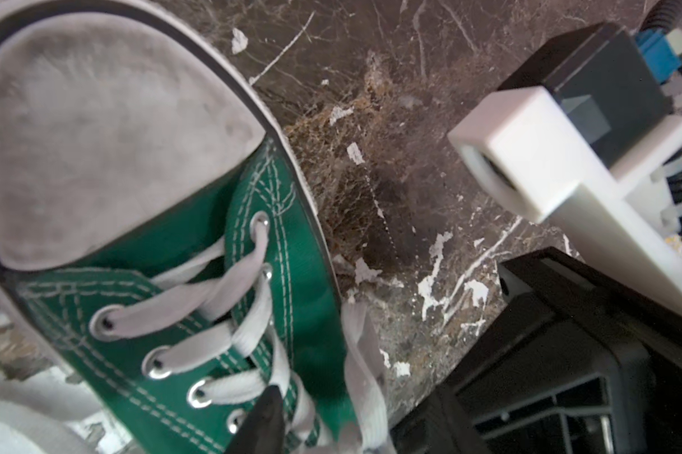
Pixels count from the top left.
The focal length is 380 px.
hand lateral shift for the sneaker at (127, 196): Left: 5.5 cm.
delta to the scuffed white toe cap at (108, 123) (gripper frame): Left: 5.7 cm, up: 6.1 cm and forward: 2.6 cm.
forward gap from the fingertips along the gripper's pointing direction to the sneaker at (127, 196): 2.3 cm.
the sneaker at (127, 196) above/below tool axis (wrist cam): Up: 4.5 cm.
